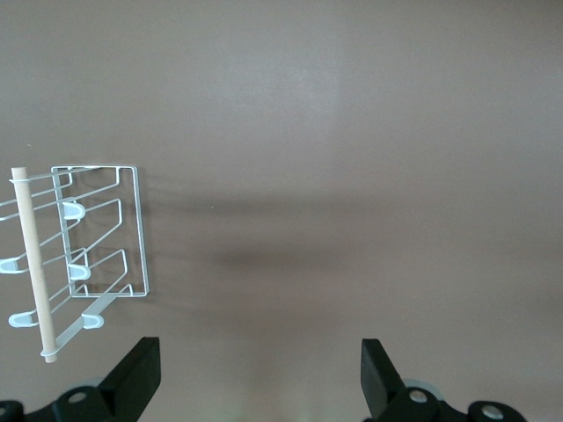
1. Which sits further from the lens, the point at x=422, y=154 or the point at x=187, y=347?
the point at x=187, y=347
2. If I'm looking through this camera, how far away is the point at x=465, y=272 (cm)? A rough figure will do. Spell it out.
sixty centimetres
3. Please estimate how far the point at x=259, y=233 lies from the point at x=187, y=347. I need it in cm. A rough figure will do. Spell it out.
twenty-six centimetres
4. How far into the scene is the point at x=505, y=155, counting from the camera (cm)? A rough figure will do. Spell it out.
fifty-five centimetres
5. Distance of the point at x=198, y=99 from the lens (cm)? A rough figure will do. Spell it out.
fifty-two centimetres
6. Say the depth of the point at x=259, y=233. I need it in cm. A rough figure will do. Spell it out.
fifty-eight centimetres
